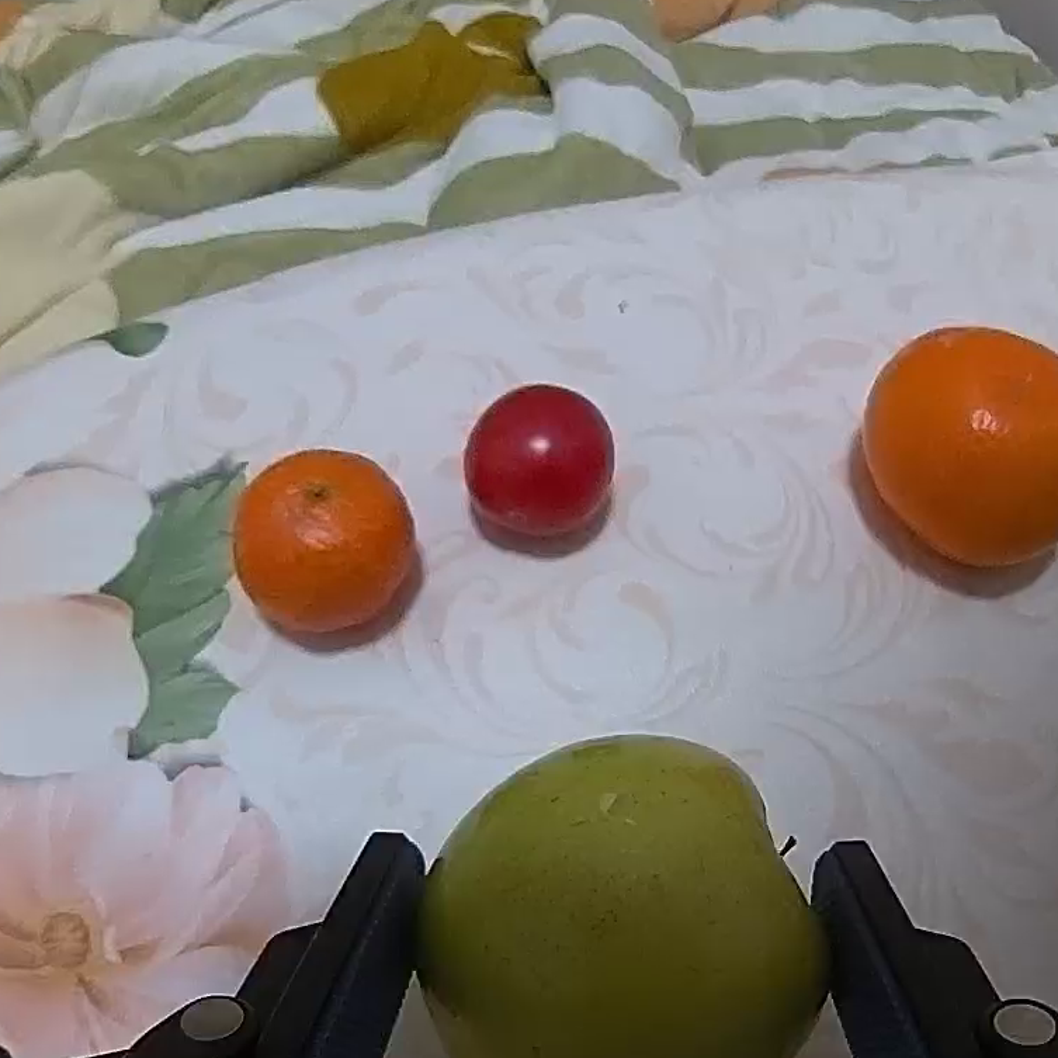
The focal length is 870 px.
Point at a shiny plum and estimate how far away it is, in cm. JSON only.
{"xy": [538, 460], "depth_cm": 16.7}
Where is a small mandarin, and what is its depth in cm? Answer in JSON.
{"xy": [323, 541], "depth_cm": 14.9}
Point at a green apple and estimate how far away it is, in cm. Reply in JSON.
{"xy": [623, 935], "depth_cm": 9.5}
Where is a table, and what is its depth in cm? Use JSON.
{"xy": [770, 689], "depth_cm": 17.6}
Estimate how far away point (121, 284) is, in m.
0.45
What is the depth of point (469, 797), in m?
0.16
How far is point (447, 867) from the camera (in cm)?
10.6
